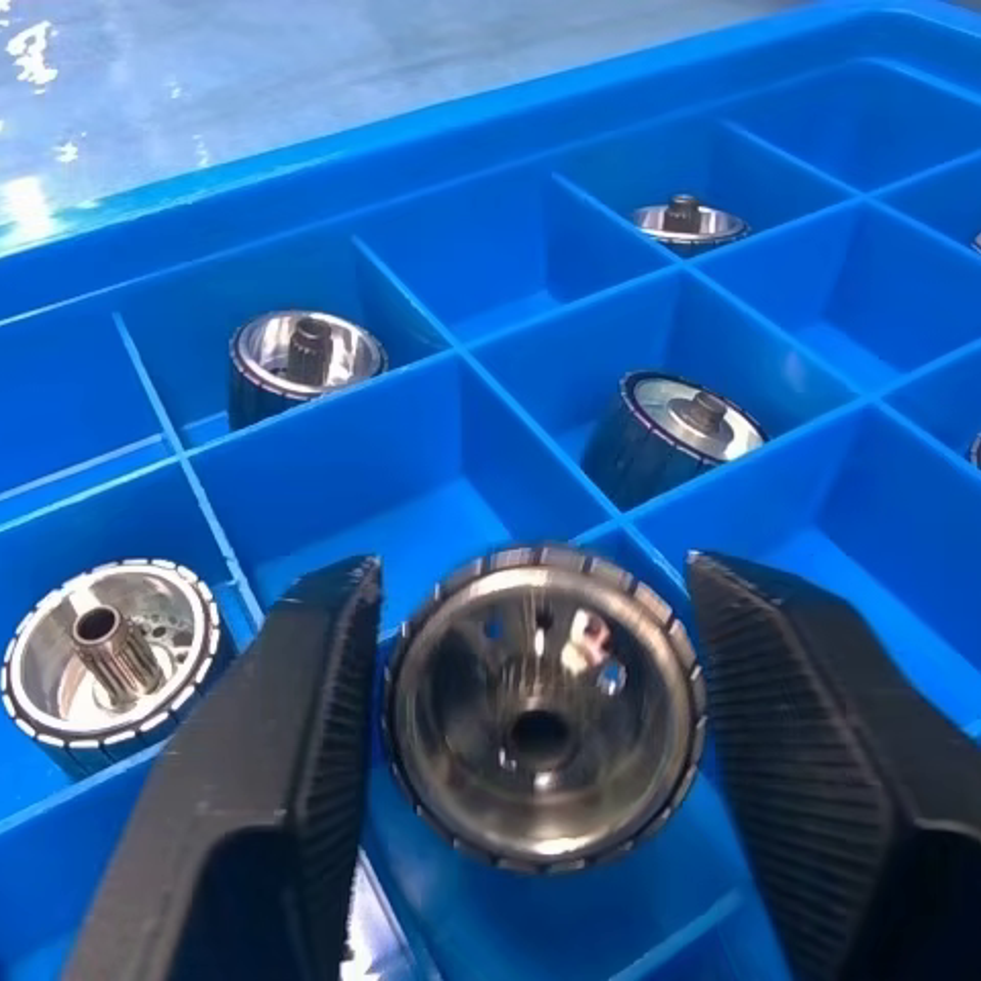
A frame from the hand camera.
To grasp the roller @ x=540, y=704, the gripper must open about 36 millimeters.
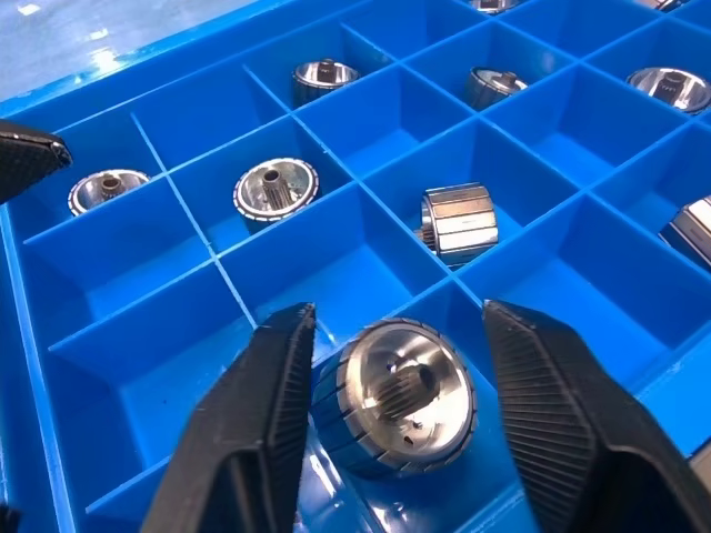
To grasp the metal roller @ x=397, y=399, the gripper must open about 44 millimeters.
